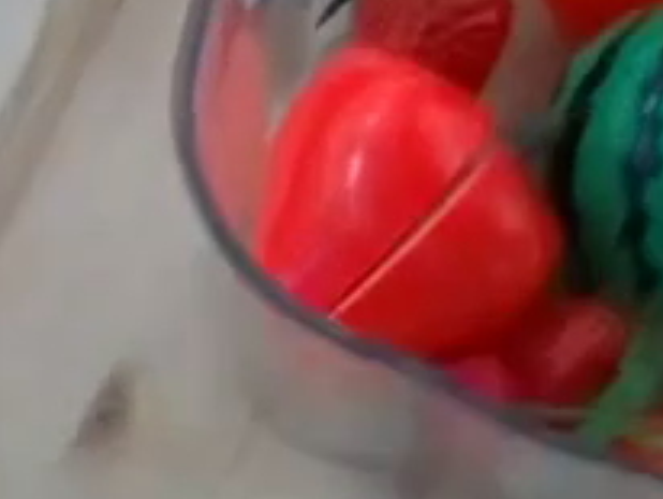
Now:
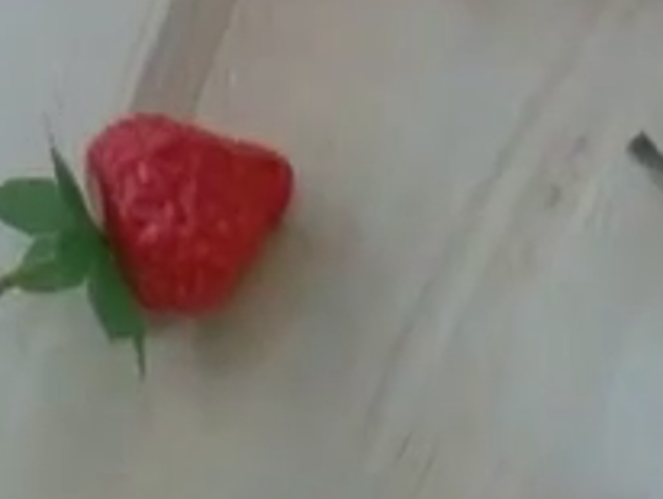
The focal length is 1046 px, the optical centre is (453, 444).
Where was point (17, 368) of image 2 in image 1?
out of view
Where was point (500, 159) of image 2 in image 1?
out of view
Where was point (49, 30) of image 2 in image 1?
out of view
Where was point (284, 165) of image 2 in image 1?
out of view
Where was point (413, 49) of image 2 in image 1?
out of view
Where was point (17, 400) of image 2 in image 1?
out of view
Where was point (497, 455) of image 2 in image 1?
out of view
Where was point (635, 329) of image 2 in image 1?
out of view
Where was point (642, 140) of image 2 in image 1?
out of view
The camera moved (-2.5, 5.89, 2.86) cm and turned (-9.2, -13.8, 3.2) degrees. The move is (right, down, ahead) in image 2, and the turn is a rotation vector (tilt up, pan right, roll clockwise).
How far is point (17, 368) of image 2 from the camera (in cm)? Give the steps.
Same point in image 1: out of view, so can't triangulate
Depth by eye ≈ 18.8 cm
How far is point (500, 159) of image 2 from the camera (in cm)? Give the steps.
Same point in image 1: out of view, so can't triangulate
Depth by eye ≈ 18.9 cm
